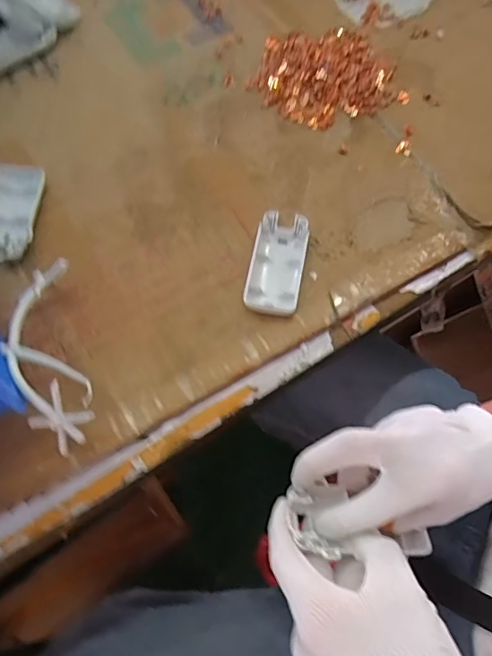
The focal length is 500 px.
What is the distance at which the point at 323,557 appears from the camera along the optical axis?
0.292m

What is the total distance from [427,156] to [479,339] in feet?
1.459

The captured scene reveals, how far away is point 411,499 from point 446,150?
1.191 ft

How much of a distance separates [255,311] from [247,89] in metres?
0.248

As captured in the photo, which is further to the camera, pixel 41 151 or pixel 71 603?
pixel 71 603

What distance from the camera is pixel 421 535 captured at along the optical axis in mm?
310

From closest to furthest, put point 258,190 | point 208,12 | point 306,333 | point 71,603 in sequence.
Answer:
point 306,333 → point 258,190 → point 208,12 → point 71,603

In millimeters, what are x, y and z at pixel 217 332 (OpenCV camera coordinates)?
(-23, 7, 427)

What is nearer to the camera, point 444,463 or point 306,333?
point 444,463

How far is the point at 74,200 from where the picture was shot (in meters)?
0.485

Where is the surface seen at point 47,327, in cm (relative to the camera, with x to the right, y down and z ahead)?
(-16.7, 0.3, 43.0)

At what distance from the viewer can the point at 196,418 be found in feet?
1.322

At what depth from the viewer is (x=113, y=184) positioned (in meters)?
0.489

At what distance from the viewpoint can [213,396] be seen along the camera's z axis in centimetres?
40.9

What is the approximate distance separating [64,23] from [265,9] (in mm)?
213

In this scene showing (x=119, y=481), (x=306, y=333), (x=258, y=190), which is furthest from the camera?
(x=258, y=190)

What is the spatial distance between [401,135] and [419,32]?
0.143 metres

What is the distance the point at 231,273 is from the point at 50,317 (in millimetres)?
160

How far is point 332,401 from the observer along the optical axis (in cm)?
53.2

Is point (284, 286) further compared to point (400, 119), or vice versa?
point (400, 119)

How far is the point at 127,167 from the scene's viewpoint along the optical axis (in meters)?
0.500

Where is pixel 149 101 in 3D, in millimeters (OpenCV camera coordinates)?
(-94, -219, 524)

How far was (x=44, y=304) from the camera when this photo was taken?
0.437 m
